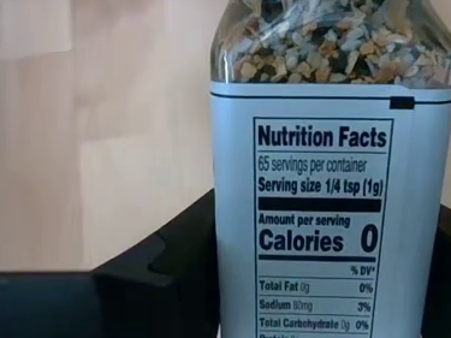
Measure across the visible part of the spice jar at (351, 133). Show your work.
True size ≈ 4.1 cm
Edge pixels: (213, 133), (449, 133)
Size in pixels = 449 - 213 = 236 px
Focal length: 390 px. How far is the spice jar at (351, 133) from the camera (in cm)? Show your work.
Distance from the camera = focal length * true size / size in pixels = 390 * 4.1 / 236 = 6.8 cm
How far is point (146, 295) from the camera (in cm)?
5.2
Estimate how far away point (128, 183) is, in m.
0.181
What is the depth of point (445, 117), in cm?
6.6
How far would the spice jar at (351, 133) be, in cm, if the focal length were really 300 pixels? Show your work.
Distance from the camera = focal length * true size / size in pixels = 300 * 4.1 / 236 = 5.2 cm
